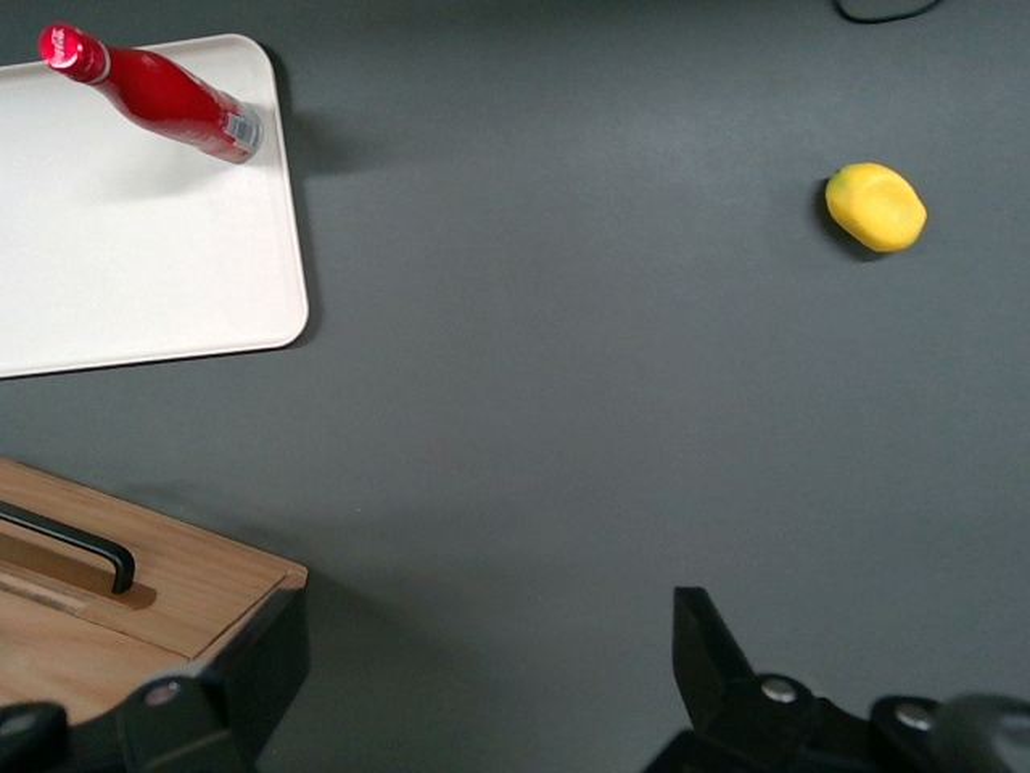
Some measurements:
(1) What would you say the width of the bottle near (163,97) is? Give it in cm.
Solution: about 4.8 cm
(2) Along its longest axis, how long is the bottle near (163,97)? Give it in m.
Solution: about 0.172 m
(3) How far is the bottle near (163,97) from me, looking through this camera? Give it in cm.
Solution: about 41.7 cm
